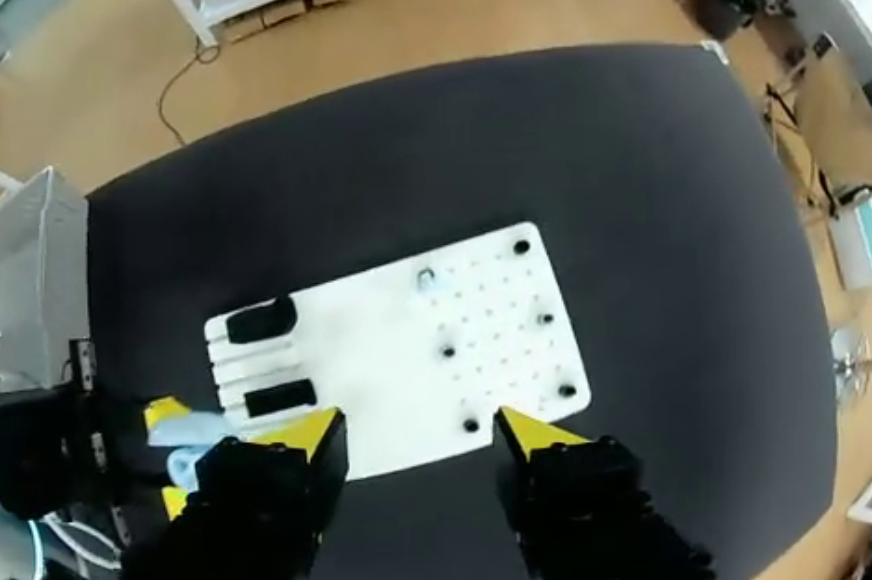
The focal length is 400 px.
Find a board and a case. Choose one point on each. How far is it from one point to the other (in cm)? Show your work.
Board: at (421, 369), depth ≈ 29.5 cm
Case: at (198, 434), depth ≈ 14.2 cm
Difference across the image ≈ 9.5 cm
Depth difference = 29.5 − 14.2 = 15.3 cm
Total distance = √(difference across the image² + depth difference²) = √(9.5² + 15.3²) = 18.0 cm
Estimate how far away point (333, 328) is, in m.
0.30
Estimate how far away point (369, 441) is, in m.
0.28
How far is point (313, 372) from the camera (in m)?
0.29
